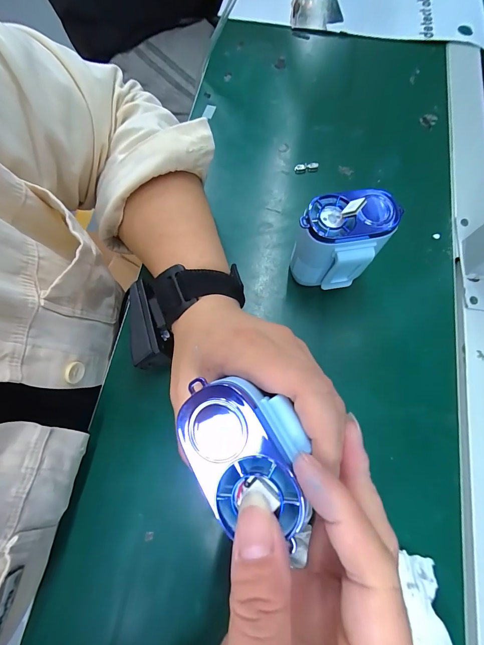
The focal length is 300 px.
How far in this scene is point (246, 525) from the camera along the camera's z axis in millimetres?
111

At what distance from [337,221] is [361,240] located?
0.072 feet

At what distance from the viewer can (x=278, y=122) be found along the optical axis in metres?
0.356

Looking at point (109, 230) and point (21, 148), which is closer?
point (21, 148)

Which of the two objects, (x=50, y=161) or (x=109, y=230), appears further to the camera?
(x=109, y=230)

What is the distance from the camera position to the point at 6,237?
0.566 feet

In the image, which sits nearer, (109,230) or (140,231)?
(140,231)

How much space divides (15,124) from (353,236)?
0.751 ft

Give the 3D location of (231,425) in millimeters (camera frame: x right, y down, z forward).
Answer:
(-4, 43, 126)

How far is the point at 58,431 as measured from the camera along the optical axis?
0.653 feet

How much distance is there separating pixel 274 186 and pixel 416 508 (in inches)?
12.46

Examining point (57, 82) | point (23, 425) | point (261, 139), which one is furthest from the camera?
point (261, 139)

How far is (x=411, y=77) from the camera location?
14.85 inches

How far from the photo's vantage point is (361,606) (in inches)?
3.87

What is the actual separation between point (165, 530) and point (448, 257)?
0.344m

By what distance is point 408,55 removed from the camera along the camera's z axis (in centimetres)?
38.6

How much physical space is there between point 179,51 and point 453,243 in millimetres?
573

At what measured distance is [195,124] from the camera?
0.749ft

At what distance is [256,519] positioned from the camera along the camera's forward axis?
0.110 m

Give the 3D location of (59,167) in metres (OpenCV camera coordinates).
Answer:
(-0.131, -0.112, 0.218)

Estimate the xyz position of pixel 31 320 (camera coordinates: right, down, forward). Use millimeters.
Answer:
(-129, -1, 184)

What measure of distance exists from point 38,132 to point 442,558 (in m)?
0.407

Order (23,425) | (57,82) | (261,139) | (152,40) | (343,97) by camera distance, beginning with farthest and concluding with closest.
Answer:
1. (152,40)
2. (343,97)
3. (261,139)
4. (57,82)
5. (23,425)
